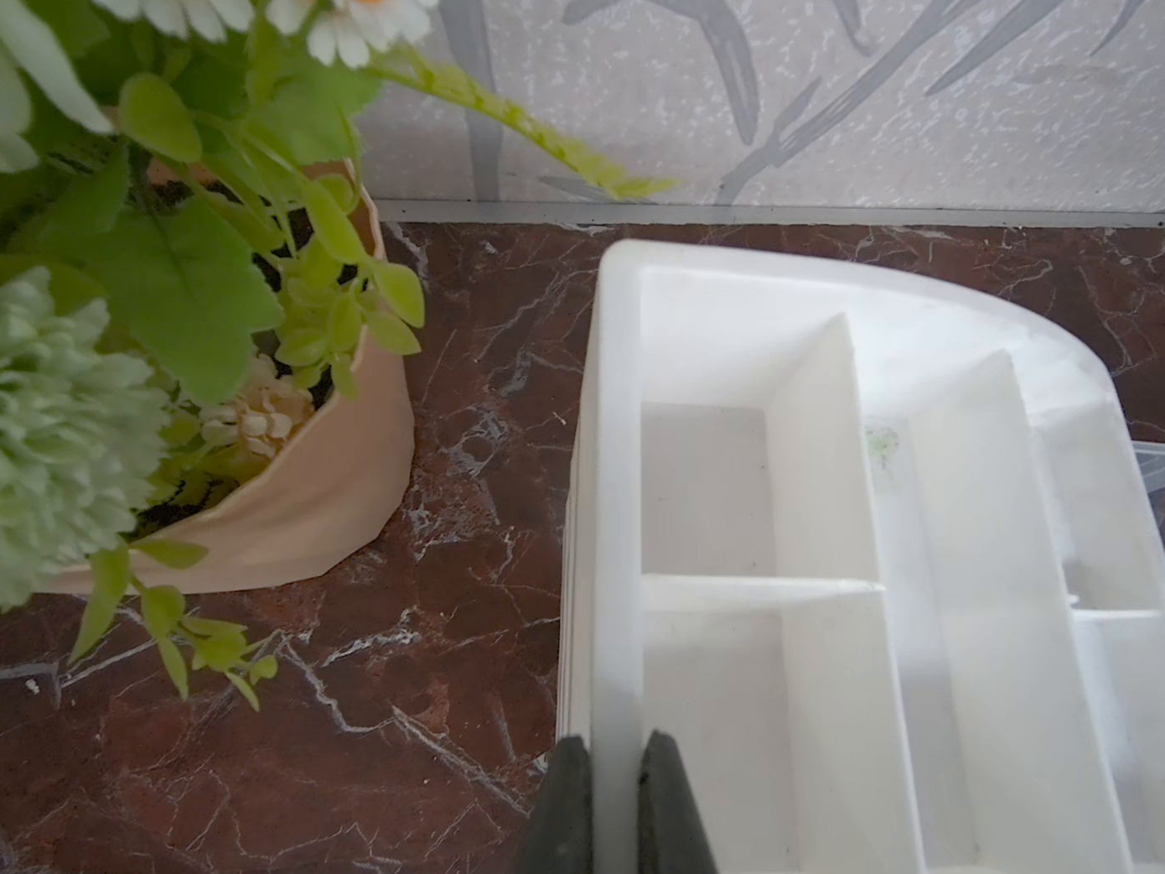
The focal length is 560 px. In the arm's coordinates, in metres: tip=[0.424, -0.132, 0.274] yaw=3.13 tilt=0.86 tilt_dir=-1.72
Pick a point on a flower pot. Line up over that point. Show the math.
Flower pot: pixel (305, 504)
Spot straight below the gripper: (619, 765)
Error right in the picture: about -0.103 m
Error up in the picture: about 0.073 m
Picture right, in the arm's axes = (cos(yaw), sin(yaw)) = (cos(3.13), sin(3.13)) = (-1.000, 0.012)
Picture up, in the arm's axes = (-sin(yaw), cos(yaw)) = (-0.012, -1.000)
Move = error right * picture right + error up * picture up = -0.103 * (-1.000, 0.012) + 0.073 * (-0.012, -1.000) = (0.102, -0.074) m
Goal = tip + move = (0.424, -0.132) + (0.102, -0.074) = (0.526, -0.206) m
Length of the move = sqrt(0.102^2 + (-0.074)^2) = 0.126 m
Already lined up (within 0.02 m)? 0.126 >= 0.02, so no
